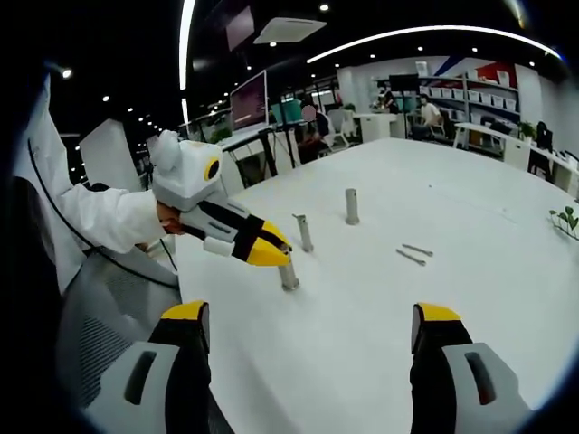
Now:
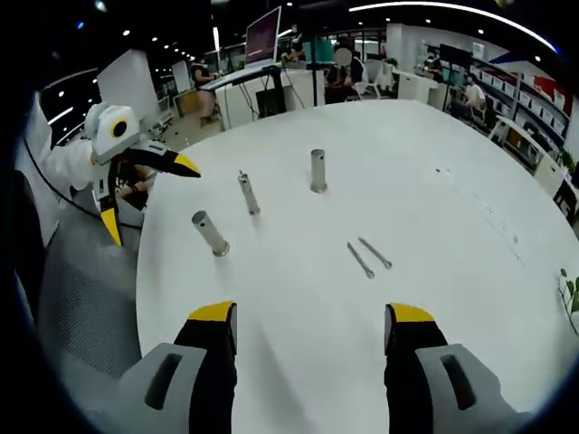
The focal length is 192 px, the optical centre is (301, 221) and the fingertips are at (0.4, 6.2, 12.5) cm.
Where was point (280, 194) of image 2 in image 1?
[323, 233]
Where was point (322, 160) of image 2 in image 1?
[355, 197]
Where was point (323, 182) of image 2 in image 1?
[356, 215]
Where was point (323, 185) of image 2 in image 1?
[356, 218]
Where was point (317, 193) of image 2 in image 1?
[353, 225]
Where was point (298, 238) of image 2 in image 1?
[357, 258]
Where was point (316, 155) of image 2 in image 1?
[350, 193]
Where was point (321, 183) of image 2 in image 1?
[355, 216]
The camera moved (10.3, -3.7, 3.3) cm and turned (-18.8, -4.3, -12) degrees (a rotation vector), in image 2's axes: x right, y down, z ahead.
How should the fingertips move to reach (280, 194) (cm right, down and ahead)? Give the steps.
Match in image 1: (323, 233)
Lens distortion: small
Corrected for the turn = (323, 233) rotated by (18.8, 4.3, 12) degrees = (342, 175)
Disparity in x = 342 - 280 = 62 px
Pixels from centre = 342 - 301 = 41 px
Depth = (focal length * move right - pixels from centre * move ahead) / disparity = (192 * 10.3 - 41 * 3.3) / 62 = (1977.6 - 135.3) / 62 = 1842.3 / 62 = 29.7 cm
Right of the camera: about -3.4 cm
Down from the camera: about -4.1 cm
From the fingertips = (right, down, depth) - fingertips = (-3.4, -4.1, 29.7) - (0.4, 6.2, 12.5) = (-3.8, -10.3, 17.2) cm
Between the fingers? no
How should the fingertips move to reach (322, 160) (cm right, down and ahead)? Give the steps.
Match in image 1: (355, 197)
Lens distortion: small
Corrected for the turn = (355, 197) rotated by (18.8, 4.3, 12) degrees = (388, 142)
Disparity in x = 388 - 322 = 66 px
Pixels from centre = 388 - 301 = 87 px
Depth = (focal length * move right - pixels from centre * move ahead) / disparity = (192 * 10.3 - 87 * 3.3) / 66 = (1977.6 - 287.1) / 66 = 1690.5 / 66 = 25.6 cm
Right of the camera: about 2.9 cm
Down from the camera: about -8.4 cm
From the fingertips = (right, down, depth) - fingertips = (2.9, -8.4, 25.6) - (0.4, 6.2, 12.5) = (2.5, -14.6, 13.1) cm
Between the fingers? no
